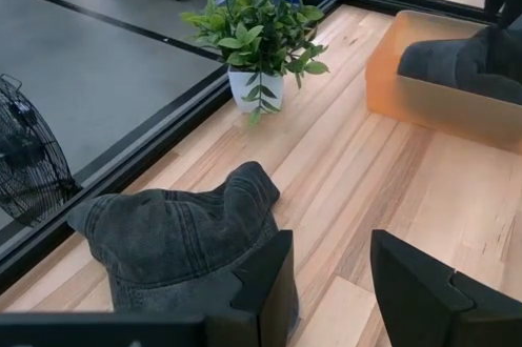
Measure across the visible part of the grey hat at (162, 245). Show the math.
Actual size ≈ 15.6 cm
Opposite edges: (98, 261), (274, 220)
Apparent size = √((274 - 98)² + (261 - 220)²) = 181 px
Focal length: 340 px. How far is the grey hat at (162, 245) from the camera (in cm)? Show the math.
Distance from the camera = focal length · actual size / apparent size = 340 · 15.6 / 181 = 29.3 cm
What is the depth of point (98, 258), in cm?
29.3
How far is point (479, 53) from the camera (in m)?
0.40
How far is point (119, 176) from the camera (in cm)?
37.2
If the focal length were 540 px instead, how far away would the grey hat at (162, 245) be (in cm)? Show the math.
Distance from the camera = focal length · actual size / apparent size = 540 · 15.6 / 181 = 46.5 cm
